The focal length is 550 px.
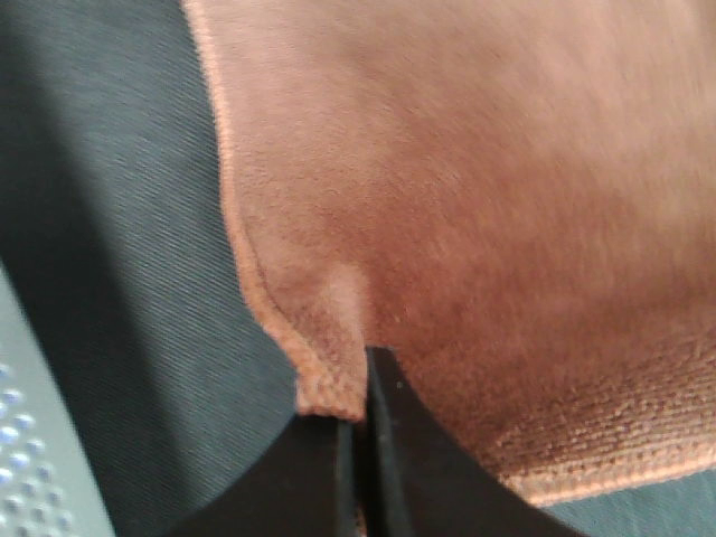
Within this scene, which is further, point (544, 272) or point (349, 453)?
point (544, 272)

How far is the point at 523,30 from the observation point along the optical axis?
223 millimetres

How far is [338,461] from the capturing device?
7.6cm

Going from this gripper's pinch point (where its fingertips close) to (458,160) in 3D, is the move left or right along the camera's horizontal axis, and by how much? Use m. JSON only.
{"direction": "right", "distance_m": 0.042}

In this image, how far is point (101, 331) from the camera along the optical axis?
0.793 ft

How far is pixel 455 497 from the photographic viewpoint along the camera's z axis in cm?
6.7

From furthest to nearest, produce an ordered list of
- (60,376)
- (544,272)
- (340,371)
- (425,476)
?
(60,376)
(544,272)
(340,371)
(425,476)

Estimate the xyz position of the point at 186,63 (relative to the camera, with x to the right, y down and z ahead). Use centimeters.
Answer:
(-6.9, -7.4, 22.7)

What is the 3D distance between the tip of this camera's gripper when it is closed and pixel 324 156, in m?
0.124

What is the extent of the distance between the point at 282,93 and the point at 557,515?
0.220 metres

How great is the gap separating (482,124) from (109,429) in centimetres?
20.9

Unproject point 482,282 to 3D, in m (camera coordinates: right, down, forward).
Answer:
(0.050, 0.015, 0.217)

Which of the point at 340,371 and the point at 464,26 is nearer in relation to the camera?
the point at 340,371

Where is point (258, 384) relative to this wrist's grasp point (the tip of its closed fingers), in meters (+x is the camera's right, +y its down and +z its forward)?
(-0.043, 0.030, 0.124)

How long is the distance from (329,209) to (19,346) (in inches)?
5.33

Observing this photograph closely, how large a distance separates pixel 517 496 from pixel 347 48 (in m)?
0.193

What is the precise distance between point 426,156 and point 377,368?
5.38 inches

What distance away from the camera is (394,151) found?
0.225m

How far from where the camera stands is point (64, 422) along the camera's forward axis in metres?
0.233

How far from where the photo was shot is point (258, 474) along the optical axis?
0.236 feet

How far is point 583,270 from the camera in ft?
0.712

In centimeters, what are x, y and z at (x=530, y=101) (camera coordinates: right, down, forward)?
(7.1, -5.8, 22.4)

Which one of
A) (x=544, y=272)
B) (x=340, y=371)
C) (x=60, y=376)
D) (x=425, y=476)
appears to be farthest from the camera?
(x=60, y=376)

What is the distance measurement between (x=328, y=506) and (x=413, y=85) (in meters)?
0.189

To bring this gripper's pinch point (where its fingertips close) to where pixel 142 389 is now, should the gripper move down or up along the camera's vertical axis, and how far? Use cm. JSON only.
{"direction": "down", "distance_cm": 3.3}

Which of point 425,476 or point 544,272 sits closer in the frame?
point 425,476

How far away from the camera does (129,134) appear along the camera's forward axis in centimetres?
23.1
